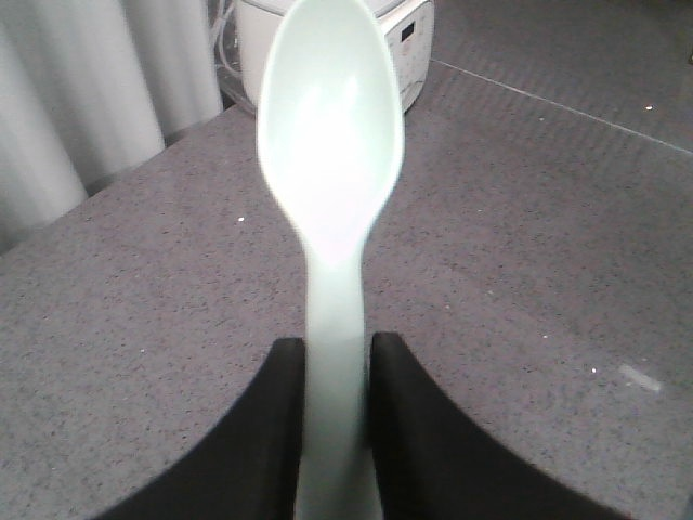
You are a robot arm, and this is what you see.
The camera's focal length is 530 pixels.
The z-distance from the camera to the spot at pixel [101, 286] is 56.6 cm.
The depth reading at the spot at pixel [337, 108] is 16.7 cm.
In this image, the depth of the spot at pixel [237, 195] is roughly 64.8 cm.
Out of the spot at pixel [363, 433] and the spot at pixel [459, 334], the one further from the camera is the spot at pixel [459, 334].
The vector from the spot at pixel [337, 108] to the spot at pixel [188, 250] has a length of 45.7 cm.
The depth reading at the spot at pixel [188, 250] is 59.2 cm.
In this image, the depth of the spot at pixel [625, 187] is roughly 63.3 cm.
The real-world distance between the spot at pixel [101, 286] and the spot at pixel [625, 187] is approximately 59.7 cm.
